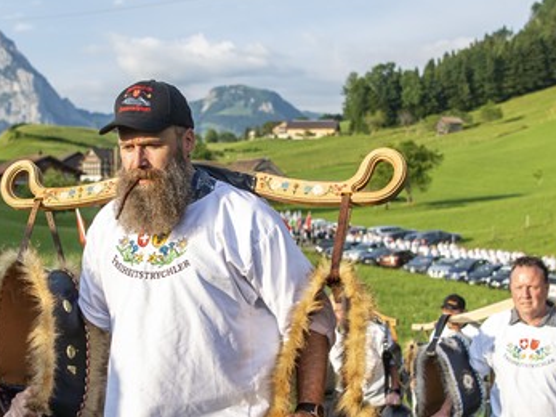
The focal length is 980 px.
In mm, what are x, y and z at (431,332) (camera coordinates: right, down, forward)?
(1143, 925, 7301)

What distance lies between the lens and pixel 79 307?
4028mm

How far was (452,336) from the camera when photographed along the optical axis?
22.9 feet

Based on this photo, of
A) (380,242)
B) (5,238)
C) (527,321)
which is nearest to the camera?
(527,321)

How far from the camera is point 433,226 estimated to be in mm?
71843

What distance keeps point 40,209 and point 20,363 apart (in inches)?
32.0

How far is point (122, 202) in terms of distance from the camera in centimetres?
389

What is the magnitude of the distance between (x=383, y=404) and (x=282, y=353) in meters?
5.78

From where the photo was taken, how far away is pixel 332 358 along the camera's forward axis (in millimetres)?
3848

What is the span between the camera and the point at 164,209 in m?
3.77

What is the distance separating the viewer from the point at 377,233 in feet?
215

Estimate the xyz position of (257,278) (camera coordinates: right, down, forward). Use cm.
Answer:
(-8, 27, 376)

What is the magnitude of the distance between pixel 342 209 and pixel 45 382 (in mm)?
1355

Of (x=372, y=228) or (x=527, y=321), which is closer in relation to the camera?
(x=527, y=321)

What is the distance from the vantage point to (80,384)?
155 inches

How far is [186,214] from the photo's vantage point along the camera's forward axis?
3.84m

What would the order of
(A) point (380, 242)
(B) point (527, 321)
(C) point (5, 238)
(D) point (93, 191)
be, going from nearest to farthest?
1. (D) point (93, 191)
2. (B) point (527, 321)
3. (C) point (5, 238)
4. (A) point (380, 242)

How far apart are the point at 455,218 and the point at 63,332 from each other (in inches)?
2789

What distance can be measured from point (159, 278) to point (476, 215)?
235 ft

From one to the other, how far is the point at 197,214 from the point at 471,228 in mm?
66821

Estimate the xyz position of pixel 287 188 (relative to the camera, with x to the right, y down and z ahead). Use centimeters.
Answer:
(4, -8, 419)

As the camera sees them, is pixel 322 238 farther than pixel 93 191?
Yes

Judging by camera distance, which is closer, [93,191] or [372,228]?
[93,191]
